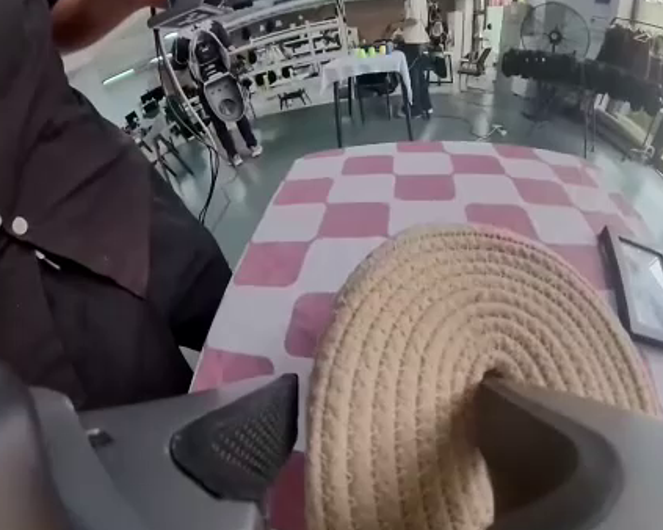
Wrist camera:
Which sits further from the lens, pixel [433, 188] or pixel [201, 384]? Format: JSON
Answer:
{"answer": "pixel [433, 188]"}
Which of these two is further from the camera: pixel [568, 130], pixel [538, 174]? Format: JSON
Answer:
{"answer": "pixel [568, 130]"}
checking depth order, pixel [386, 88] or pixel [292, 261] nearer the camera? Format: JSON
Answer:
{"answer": "pixel [292, 261]"}
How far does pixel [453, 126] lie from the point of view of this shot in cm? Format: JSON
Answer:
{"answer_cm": 208.3}
